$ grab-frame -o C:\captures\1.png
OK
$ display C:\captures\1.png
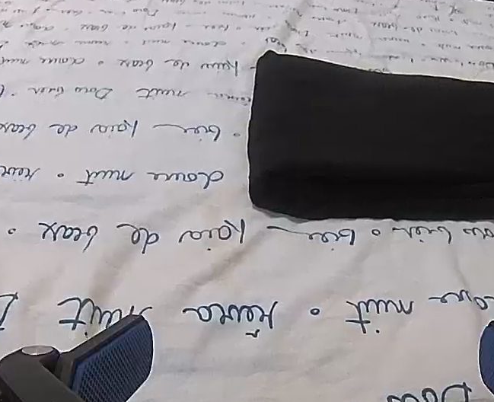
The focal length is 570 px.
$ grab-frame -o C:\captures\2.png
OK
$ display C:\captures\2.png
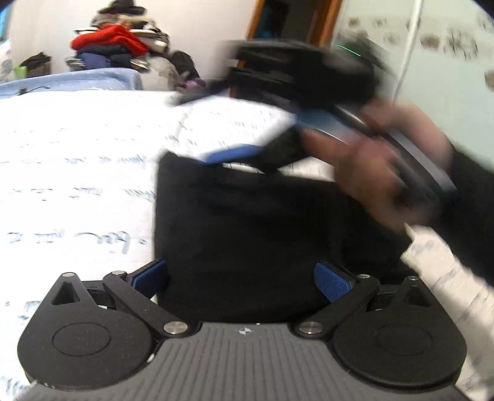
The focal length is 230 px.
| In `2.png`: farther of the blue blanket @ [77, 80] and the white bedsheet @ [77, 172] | blue blanket |
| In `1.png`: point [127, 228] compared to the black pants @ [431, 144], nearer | point [127, 228] |
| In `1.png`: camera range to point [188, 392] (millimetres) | 216 |
